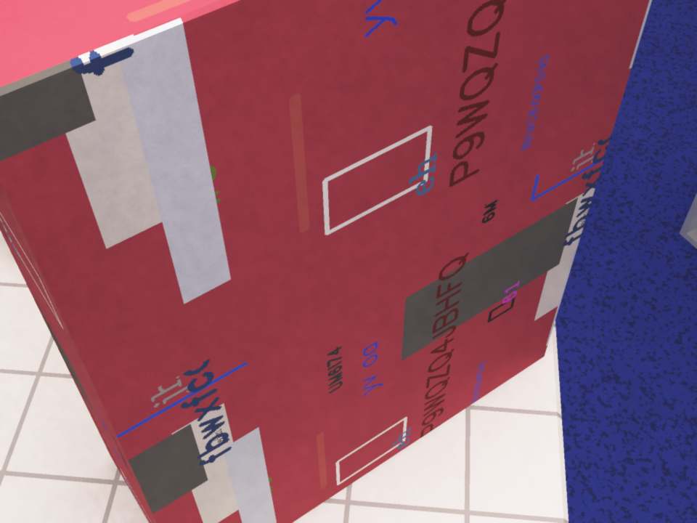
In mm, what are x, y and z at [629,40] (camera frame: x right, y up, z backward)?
(70, 55, -216)

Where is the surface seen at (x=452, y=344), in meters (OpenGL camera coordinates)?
(0.033, -0.026, -0.275)

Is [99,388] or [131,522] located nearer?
[99,388]

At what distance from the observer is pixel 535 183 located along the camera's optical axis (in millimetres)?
236

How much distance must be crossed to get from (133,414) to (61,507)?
0.408 ft

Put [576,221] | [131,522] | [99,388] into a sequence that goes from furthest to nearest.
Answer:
[131,522] > [576,221] > [99,388]

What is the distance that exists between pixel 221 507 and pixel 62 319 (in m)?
0.108

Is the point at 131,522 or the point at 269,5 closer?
the point at 269,5

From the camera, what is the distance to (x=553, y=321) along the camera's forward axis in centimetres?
31.4

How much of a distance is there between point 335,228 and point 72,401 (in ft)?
0.569

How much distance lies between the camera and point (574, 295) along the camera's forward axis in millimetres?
1509

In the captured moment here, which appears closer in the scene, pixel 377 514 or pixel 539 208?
pixel 539 208

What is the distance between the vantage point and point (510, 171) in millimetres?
224

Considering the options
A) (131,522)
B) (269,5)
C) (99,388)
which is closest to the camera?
(269,5)

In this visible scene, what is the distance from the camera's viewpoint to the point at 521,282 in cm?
27.5

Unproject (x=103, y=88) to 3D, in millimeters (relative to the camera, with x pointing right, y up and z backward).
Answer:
(-37, 26, -133)

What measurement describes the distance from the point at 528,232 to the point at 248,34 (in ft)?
0.437

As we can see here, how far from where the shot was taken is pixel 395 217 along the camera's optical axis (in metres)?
0.206

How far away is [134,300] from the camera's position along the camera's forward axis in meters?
0.170

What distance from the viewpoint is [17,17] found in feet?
0.439

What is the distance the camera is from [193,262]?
173 mm

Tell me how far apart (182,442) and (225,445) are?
0.055ft

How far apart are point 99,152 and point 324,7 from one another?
0.147ft
